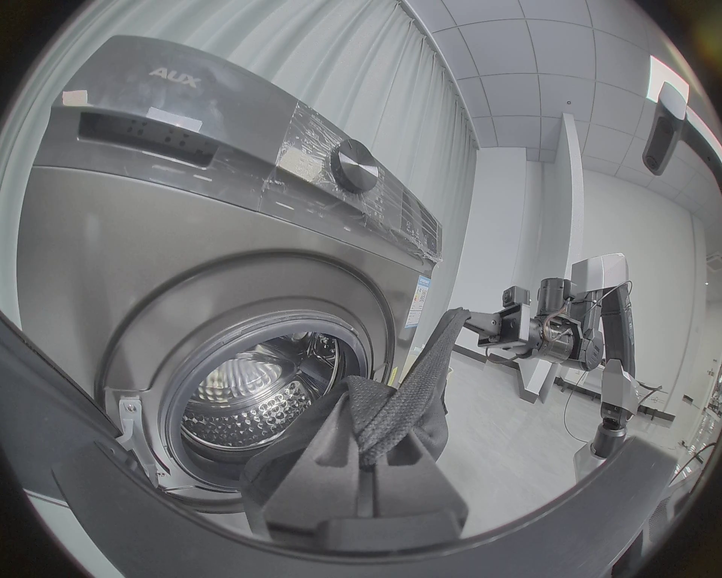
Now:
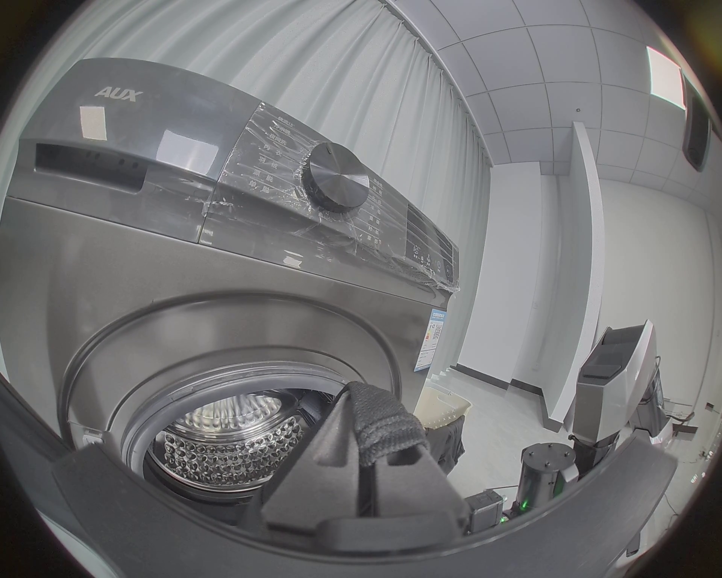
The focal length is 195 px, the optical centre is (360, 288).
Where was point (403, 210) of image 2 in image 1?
[399, 193]
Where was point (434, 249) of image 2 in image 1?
[421, 224]
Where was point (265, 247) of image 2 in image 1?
[305, 217]
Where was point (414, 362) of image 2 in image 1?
[405, 319]
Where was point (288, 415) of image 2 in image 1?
[289, 380]
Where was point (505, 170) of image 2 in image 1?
[491, 153]
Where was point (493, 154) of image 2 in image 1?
[480, 137]
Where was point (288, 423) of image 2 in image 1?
[289, 388]
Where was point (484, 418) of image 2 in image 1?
[464, 386]
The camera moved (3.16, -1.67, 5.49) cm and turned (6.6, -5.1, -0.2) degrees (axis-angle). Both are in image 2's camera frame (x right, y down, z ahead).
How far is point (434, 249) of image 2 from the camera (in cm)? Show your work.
Match in image 1: (421, 224)
Lens distortion: small
Without the rotation = (421, 224) rotated by (-6.6, 5.1, 0.2) degrees = (439, 247)
Disparity in x = 439 - 434 = 5 px, too small to triangulate
Depth by eye: about 27.7 cm
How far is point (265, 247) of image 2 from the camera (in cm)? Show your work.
Match in image 1: (305, 217)
Lens distortion: too large to triangulate
Depth by eye: about 12.8 cm
